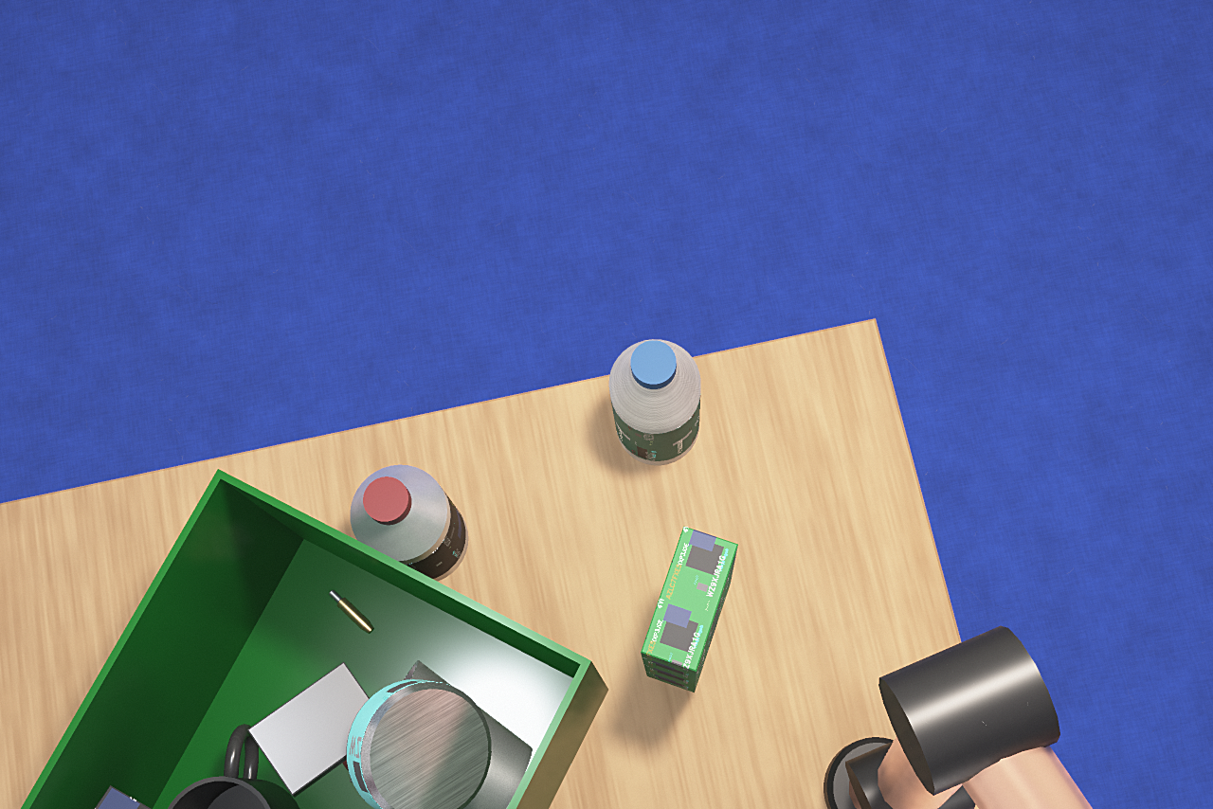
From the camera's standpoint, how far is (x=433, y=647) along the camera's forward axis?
1139 mm

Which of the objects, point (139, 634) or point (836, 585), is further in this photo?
point (836, 585)

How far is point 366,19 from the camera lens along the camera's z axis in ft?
7.175

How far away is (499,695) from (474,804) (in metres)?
0.132

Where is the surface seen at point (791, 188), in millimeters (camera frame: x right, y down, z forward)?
(250, -292, 2091)

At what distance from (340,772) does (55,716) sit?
0.717 feet

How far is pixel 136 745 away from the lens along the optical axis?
3.379 ft

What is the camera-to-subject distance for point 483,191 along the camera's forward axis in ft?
6.927

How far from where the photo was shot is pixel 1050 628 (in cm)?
192.5

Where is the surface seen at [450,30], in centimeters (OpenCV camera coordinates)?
(-21.9, -52.5, 217.6)

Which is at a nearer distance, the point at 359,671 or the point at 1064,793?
the point at 1064,793

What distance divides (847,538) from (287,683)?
42.6cm

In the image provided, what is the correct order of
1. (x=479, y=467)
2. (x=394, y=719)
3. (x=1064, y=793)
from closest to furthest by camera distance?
(x=1064, y=793), (x=394, y=719), (x=479, y=467)

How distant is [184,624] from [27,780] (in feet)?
0.758

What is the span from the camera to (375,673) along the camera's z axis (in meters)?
1.137

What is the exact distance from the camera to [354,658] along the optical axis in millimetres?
1140

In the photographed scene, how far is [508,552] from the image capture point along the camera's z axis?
115.8 centimetres
